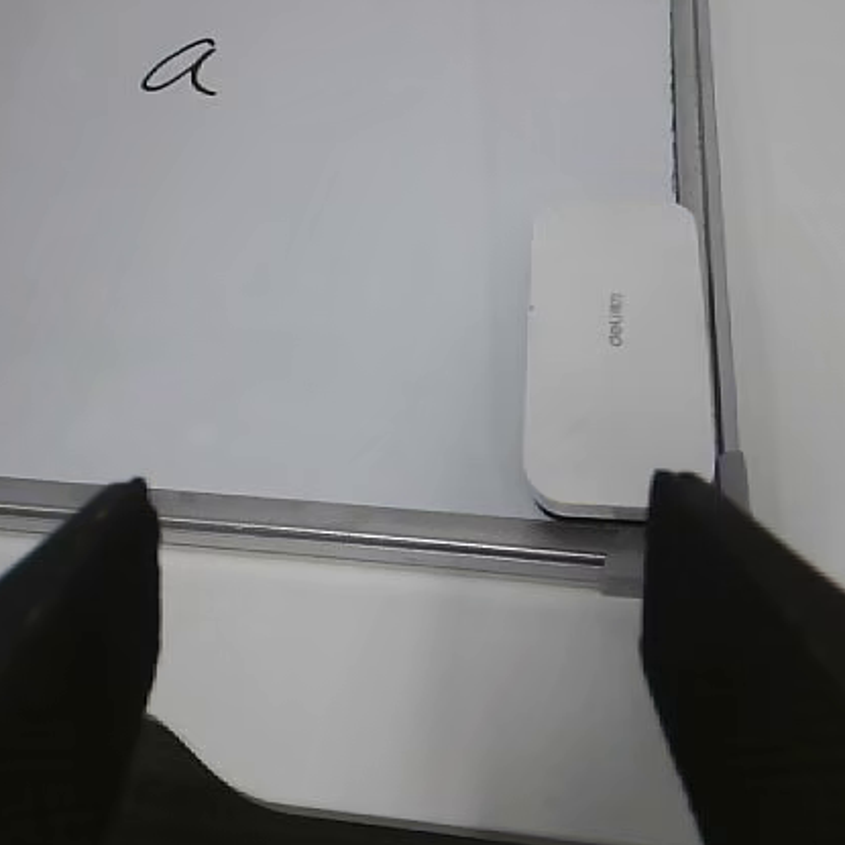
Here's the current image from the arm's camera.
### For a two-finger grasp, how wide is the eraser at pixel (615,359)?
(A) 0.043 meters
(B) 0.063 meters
(B)

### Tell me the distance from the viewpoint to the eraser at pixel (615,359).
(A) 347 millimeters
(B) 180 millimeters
(A)

